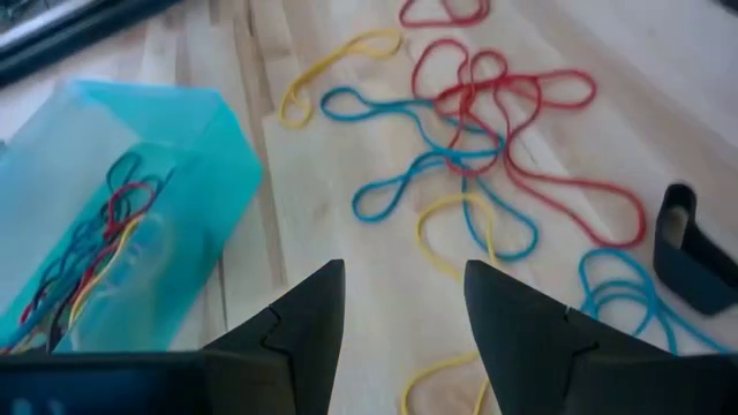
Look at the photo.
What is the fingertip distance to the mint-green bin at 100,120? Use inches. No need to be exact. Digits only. 13
